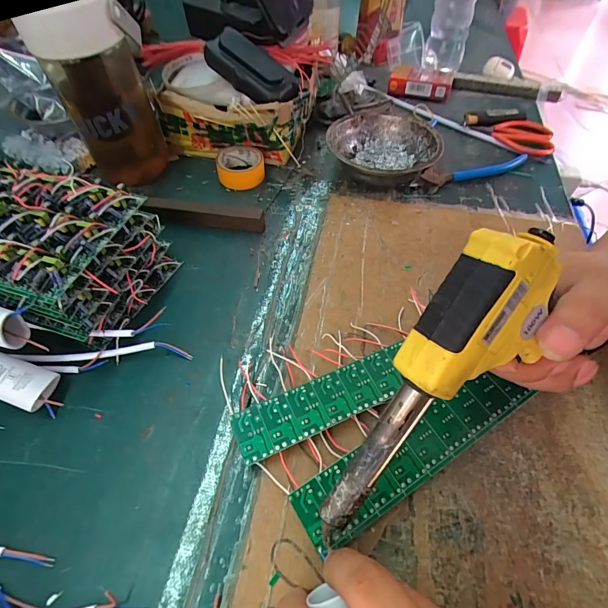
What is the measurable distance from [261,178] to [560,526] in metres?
0.409

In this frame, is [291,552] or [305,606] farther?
[291,552]

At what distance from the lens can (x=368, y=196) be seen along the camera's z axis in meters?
0.417

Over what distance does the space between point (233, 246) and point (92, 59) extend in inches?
8.03

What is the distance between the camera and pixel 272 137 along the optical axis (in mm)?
426

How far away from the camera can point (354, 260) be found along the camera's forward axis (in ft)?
1.167

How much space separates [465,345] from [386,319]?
150 mm

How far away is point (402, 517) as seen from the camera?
22.9 centimetres

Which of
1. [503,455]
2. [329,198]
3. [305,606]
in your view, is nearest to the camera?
[305,606]

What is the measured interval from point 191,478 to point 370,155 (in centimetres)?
38.9

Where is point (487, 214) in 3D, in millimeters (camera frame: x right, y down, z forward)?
(198, -97, 400)

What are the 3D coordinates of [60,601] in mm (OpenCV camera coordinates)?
(-136, 166, 207)

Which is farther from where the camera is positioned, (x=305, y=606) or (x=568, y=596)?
(x=568, y=596)

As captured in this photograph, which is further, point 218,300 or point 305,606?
point 218,300

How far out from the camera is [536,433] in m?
0.259

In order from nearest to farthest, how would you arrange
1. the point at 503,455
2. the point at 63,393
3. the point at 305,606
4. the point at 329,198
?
the point at 305,606 < the point at 503,455 < the point at 63,393 < the point at 329,198

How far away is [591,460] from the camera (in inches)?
9.74

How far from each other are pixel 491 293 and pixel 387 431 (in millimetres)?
81

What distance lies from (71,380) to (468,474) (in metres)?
0.296

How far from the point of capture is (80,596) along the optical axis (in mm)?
209

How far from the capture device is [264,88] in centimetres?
40.9

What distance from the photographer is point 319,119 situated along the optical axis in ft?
1.663

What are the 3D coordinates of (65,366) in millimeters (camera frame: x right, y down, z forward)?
(-186, 48, 288)
